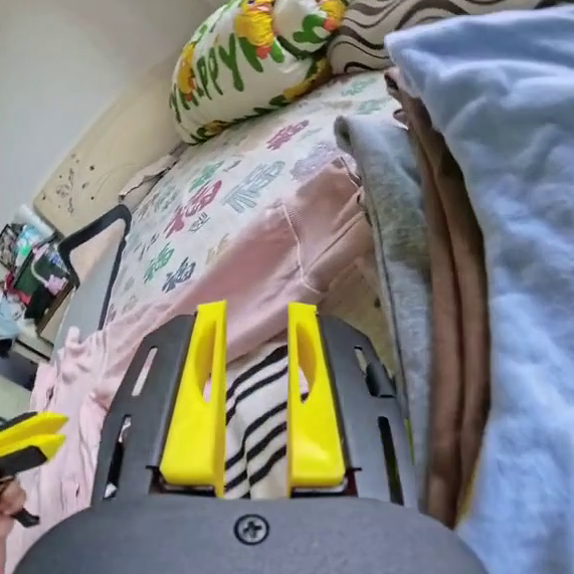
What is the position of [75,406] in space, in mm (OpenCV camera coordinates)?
(-450, 251, 462)

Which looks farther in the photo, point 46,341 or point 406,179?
point 46,341

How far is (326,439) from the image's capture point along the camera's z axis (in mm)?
64

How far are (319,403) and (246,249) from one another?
250 mm

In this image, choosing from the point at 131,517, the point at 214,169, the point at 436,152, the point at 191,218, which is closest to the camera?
the point at 131,517

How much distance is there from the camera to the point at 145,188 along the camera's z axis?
160.4 centimetres

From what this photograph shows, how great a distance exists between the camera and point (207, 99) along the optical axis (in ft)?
3.663

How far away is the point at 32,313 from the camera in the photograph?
1.671 meters

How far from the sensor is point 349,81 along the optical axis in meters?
0.764

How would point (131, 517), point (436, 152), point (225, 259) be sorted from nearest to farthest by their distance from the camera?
point (131, 517)
point (436, 152)
point (225, 259)

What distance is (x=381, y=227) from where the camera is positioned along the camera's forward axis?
0.181 m

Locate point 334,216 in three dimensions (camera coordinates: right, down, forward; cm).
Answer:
(4.7, -7.0, 27.5)

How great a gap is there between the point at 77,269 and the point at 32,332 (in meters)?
0.933

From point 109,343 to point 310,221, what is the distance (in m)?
0.513

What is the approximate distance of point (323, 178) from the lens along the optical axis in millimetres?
268

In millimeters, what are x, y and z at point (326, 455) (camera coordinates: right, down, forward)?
(10, 40, 60)

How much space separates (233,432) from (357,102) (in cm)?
73.8

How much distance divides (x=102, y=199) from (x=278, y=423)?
92.11 inches

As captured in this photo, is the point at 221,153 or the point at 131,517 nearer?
the point at 131,517

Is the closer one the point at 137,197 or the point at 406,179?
the point at 406,179

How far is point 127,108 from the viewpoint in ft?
5.454

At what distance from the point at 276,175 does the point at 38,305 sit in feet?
7.315

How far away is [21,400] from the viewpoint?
1.825 m
